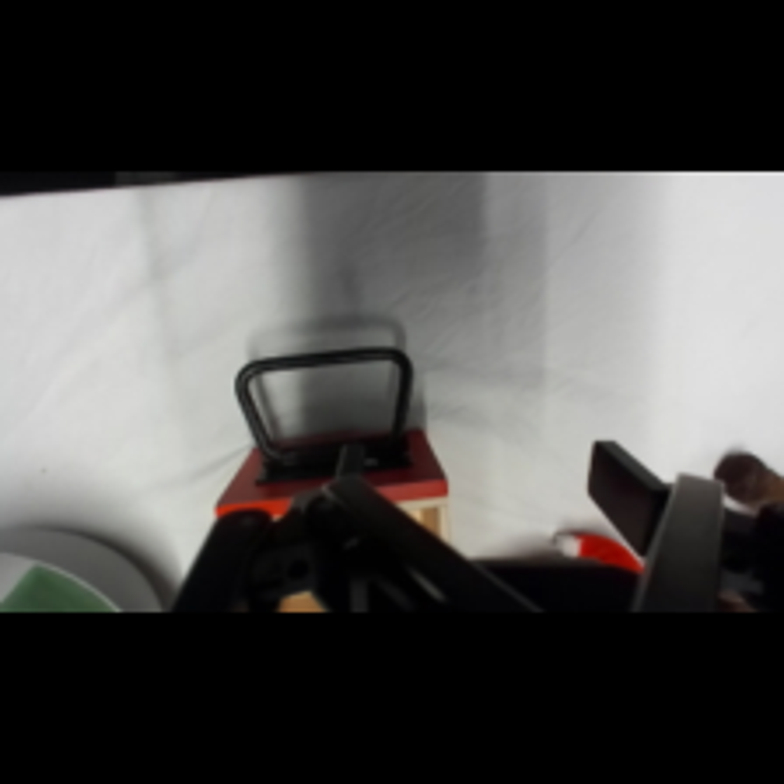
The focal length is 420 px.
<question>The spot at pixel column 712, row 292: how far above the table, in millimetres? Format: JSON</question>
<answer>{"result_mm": 0}</answer>
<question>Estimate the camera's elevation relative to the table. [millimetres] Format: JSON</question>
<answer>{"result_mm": 284}</answer>
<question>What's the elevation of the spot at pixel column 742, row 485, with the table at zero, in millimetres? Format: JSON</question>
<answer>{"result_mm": 20}</answer>
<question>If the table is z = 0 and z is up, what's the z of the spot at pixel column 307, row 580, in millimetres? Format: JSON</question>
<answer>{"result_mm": 192}</answer>
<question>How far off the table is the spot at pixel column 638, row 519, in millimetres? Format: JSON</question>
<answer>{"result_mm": 181}</answer>
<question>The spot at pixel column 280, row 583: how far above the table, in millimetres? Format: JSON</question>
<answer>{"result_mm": 194}</answer>
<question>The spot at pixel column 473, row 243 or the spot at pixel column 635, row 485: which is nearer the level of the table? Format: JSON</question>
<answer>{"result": "spot at pixel column 473, row 243"}</answer>
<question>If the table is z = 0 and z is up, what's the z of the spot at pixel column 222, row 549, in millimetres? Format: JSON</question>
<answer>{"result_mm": 200}</answer>
